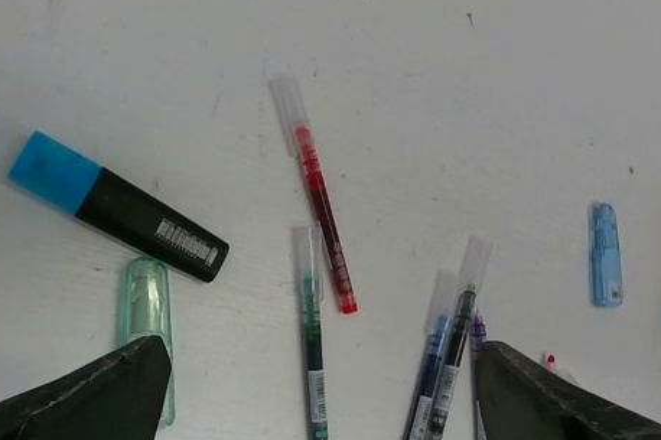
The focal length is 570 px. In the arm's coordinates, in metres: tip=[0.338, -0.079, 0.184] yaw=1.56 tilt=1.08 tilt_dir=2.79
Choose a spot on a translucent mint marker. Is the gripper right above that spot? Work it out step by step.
Translucent mint marker: at (149, 315)
Spot straight below the gripper: (160, 347)
Gap right in the image ≈ -0.009 m
Gap up in the image ≈ 0.016 m
Image right, in the arm's axes = (cos(yaw), sin(yaw)) = (cos(1.56), sin(1.56)) = (0.011, 1.000)
Image up, in the arm's axes = (-sin(yaw), cos(yaw)) = (-1.000, 0.011)
Move = gap right × image right + gap up × image up = -0.009 × (0.011, 1.000) + 0.016 × (-1.000, 0.011) = (-0.016, -0.009) m
New position = tip + move = (0.338, -0.079) + (-0.016, -0.009) = (0.322, -0.088) m
Length of the move = √((-0.016)² + (-0.009)²) = 0.018 m
Lined up (within 0.02 m)? 0.018 < 0.02, so yes
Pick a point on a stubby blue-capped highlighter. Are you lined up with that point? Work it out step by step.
Stubby blue-capped highlighter: at (120, 208)
Spot straight below the gripper: (160, 347)
Gap right in the image ≈ -0.026 m
Gap up in the image ≈ 0.066 m
Image right, in the arm's axes = (cos(yaw), sin(yaw)) = (cos(1.56), sin(1.56)) = (0.011, 1.000)
Image up, in the arm's axes = (-sin(yaw), cos(yaw)) = (-1.000, 0.011)
Move = gap right × image right + gap up × image up = -0.026 × (0.011, 1.000) + 0.066 × (-1.000, 0.011) = (-0.066, -0.025) m
New position = tip + move = (0.338, -0.079) + (-0.066, -0.025) = (0.272, -0.104) m
Length of the move = √((-0.066)² + (-0.025)²) = 0.071 m
Lined up (within 0.02 m)? 0.071 ≥ 0.02, so no
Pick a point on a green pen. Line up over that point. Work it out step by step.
Green pen: at (312, 357)
Spot straight below the gripper: (160, 347)
Gap right in the image ≈ 0.083 m
Gap up in the image ≈ -0.005 m
Image right, in the arm's axes = (cos(yaw), sin(yaw)) = (cos(1.56), sin(1.56)) = (0.011, 1.000)
Image up, in the arm's axes = (-sin(yaw), cos(yaw)) = (-1.000, 0.011)
Move = gap right × image right + gap up × image up = 0.083 × (0.011, 1.000) + (-0.005) × (-1.000, 0.011) = (0.006, 0.083) m
New position = tip + move = (0.338, -0.079) + (0.006, 0.083) = (0.344, 0.004) m
Length of the move = √(0.006² + 0.083²) = 0.083 m
Lined up before moving (within 0.02 m)? 0.083 ≥ 0.02, so no
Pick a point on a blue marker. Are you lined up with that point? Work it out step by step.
Blue marker: at (603, 254)
Spot straight below the gripper: (160, 347)
Gap right in the image ≈ 0.340 m
Gap up in the image ≈ 0.076 m
Image right, in the arm's axes = (cos(yaw), sin(yaw)) = (cos(1.56), sin(1.56)) = (0.011, 1.000)
Image up, in the arm's axes = (-sin(yaw), cos(yaw)) = (-1.000, 0.011)
Move = gap right × image right + gap up × image up = 0.340 × (0.011, 1.000) + 0.076 × (-1.000, 0.011) = (-0.072, 0.341) m
New position = tip + move = (0.338, -0.079) + (-0.072, 0.341) = (0.266, 0.262) m
Length of the move = √((-0.072)² + 0.341²) = 0.349 m
Lined up (within 0.02 m)? 0.349 ≥ 0.02, so no
